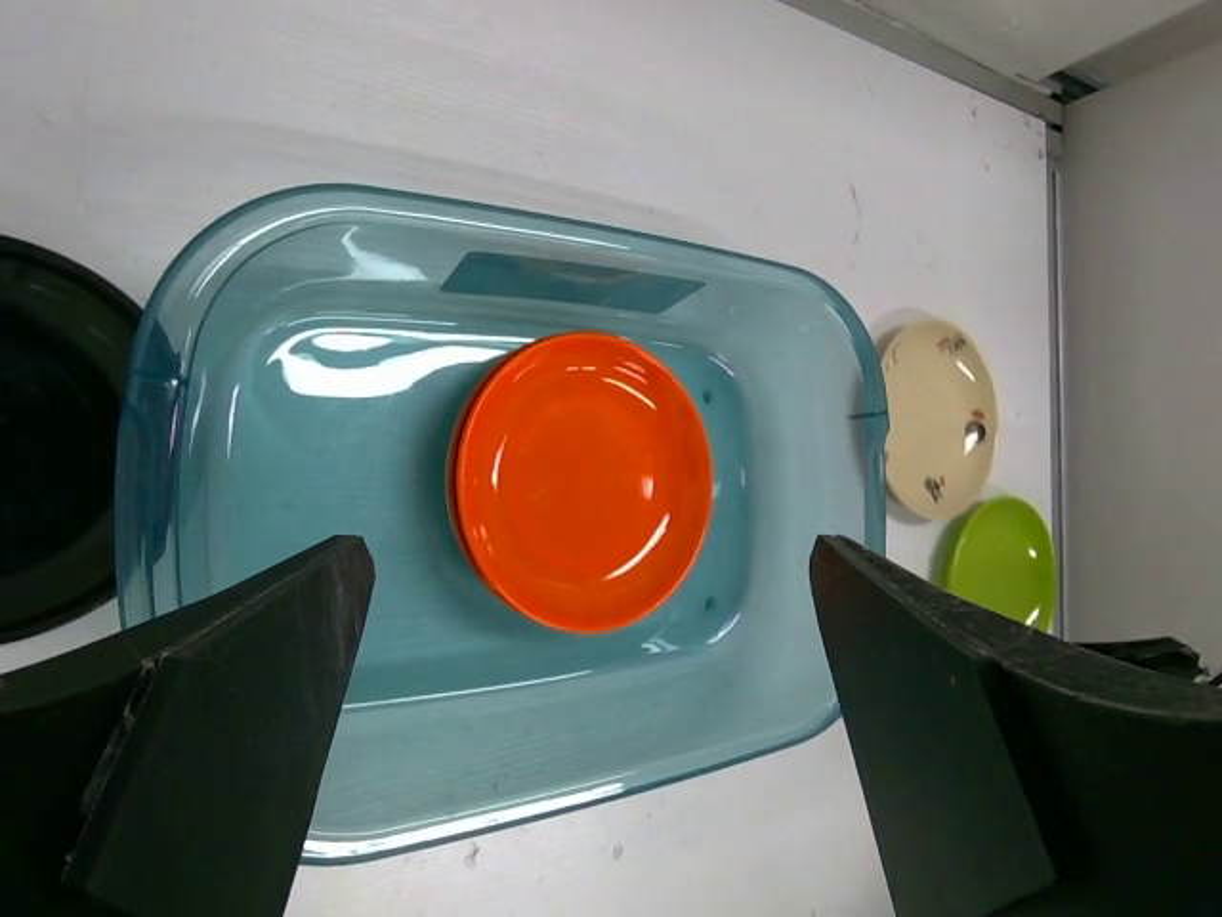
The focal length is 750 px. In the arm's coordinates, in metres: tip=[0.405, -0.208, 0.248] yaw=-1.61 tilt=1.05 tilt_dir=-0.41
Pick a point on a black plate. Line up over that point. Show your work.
Black plate: at (65, 323)
Spot straight below the gripper: (340, 531)
Offset right in the picture ≈ -0.105 m
Offset up in the picture ≈ 0.081 m
Picture right, in the arm's axes = (cos(yaw), sin(yaw)) = (cos(-1.61), sin(-1.61)) = (-0.039, -0.999)
Picture up, in the arm's axes = (-sin(yaw), cos(yaw)) = (0.999, -0.039)
Move = offset right × picture right + offset up × picture up = -0.105 × (-0.039, -0.999) + 0.081 × (0.999, -0.039) = (0.085, 0.102) m
New position = tip + move = (0.405, -0.208) + (0.085, 0.102) = (0.490, -0.106) m
Distance to move = √(0.085² + 0.102²) = 0.133 m
Lined up before moving (within 0.02 m)? 0.133 ≥ 0.02, so no
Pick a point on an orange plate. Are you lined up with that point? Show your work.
Orange plate: at (583, 463)
Spot straight below the gripper: (340, 531)
Offset right in the picture ≈ 0.117 m
Offset up in the picture ≈ 0.033 m
Picture right, in the arm's axes = (cos(yaw), sin(yaw)) = (cos(-1.61), sin(-1.61)) = (-0.039, -0.999)
Picture up, in the arm's axes = (-sin(yaw), cos(yaw)) = (0.999, -0.039)
Move = offset right × picture right + offset up × picture up = 0.117 × (-0.039, -0.999) + 0.033 × (0.999, -0.039) = (0.028, -0.118) m
New position = tip + move = (0.405, -0.208) + (0.028, -0.118) = (0.433, -0.326) m
Distance to move = √(0.028² + (-0.118)²) = 0.121 m
Lined up (within 0.02 m)? 0.121 ≥ 0.02, so no
